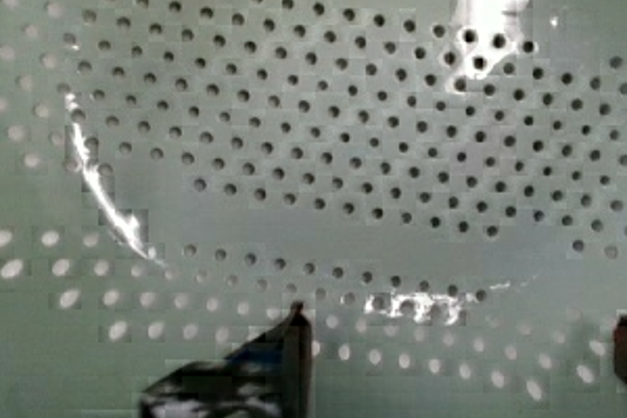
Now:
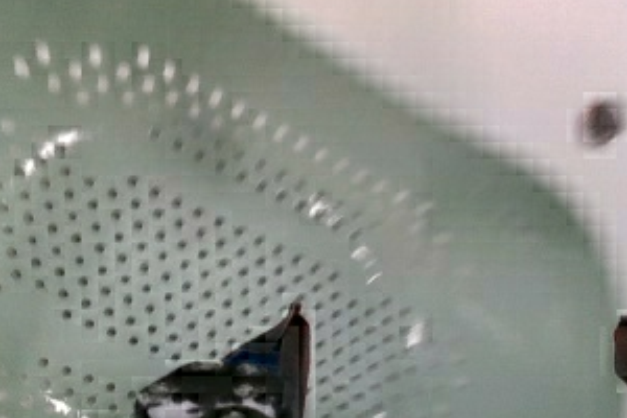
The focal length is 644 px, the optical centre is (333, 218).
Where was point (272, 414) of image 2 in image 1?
on the gripper
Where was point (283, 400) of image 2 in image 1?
on the gripper
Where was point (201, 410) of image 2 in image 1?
on the gripper
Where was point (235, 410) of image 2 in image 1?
on the gripper
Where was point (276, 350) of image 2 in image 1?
on the gripper
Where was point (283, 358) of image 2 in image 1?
on the gripper
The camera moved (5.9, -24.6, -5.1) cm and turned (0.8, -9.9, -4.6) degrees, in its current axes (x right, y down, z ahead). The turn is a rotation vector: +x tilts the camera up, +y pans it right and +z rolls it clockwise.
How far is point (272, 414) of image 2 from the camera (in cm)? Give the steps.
Same point in image 1: it moves with the camera, so can't triangulate
Depth ≈ 11.0 cm
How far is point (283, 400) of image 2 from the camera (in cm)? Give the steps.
Same point in image 1: it moves with the camera, so can't triangulate
Depth ≈ 11.4 cm
